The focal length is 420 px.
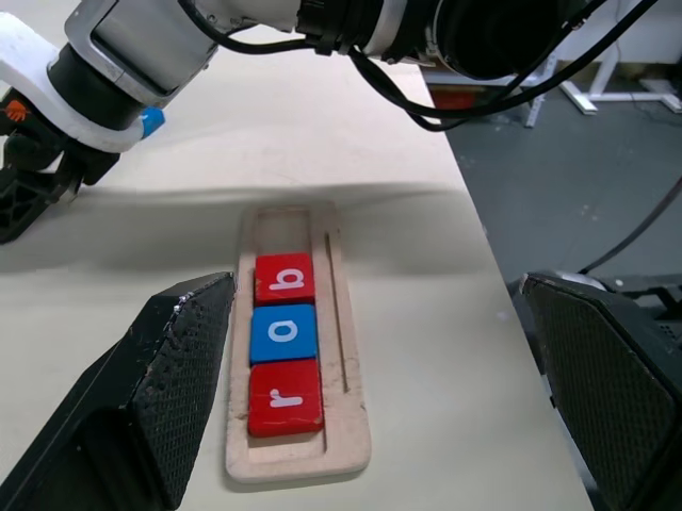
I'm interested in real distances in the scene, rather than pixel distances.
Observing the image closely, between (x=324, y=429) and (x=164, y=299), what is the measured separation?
0.418 ft

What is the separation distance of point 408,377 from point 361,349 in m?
0.026

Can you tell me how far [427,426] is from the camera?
0.605ft

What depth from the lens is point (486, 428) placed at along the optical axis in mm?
185

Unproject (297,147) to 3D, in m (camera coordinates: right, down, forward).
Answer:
(-0.033, -0.086, 0.336)

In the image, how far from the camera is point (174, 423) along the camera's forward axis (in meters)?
0.068

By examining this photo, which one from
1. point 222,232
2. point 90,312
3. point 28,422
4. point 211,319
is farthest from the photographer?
point 222,232

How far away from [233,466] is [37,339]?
0.124m

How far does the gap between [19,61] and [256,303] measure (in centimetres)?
17.0

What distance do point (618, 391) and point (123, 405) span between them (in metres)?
0.076

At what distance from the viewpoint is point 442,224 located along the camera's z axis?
0.279m

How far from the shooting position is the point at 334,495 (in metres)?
0.165

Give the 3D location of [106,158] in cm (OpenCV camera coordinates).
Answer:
(-13.9, -5.9, 25.0)

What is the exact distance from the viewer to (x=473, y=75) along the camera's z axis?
0.220m

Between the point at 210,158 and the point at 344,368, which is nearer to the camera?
the point at 344,368

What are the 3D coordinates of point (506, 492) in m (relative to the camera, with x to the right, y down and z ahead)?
(0.067, 0.095, 0.167)

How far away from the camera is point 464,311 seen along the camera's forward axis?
230 millimetres

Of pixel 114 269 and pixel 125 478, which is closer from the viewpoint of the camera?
pixel 125 478

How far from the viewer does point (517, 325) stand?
225 mm

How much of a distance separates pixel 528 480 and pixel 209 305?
158 mm

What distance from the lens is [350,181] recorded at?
1.008 feet

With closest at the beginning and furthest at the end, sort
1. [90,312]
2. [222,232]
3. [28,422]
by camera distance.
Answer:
1. [28,422]
2. [90,312]
3. [222,232]

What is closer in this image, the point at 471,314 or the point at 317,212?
the point at 471,314
